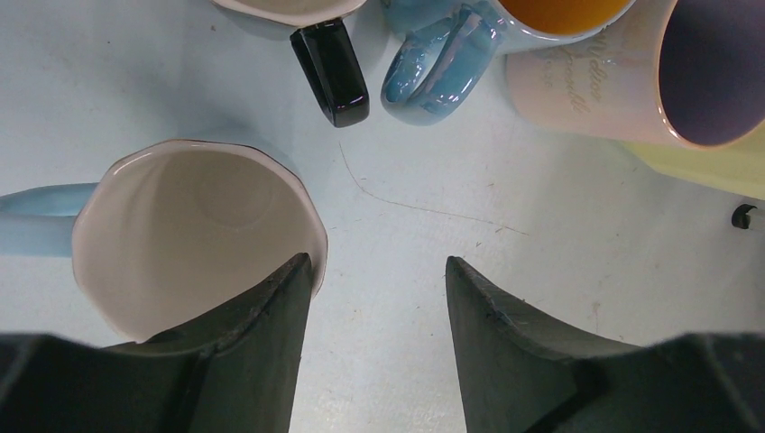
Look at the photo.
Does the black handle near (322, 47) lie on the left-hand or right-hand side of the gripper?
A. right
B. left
B
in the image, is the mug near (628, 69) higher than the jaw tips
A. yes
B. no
A
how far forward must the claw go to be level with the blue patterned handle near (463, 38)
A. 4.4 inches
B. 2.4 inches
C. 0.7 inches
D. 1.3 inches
B
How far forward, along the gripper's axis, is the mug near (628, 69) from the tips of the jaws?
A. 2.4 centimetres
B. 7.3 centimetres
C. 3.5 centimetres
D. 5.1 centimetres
B
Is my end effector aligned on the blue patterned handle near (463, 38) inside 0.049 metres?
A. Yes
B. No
B
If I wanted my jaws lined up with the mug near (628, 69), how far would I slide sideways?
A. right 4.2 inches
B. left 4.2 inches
A
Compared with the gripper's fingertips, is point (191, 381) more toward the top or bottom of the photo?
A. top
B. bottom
B
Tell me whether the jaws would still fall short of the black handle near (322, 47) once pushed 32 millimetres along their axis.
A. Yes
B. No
A
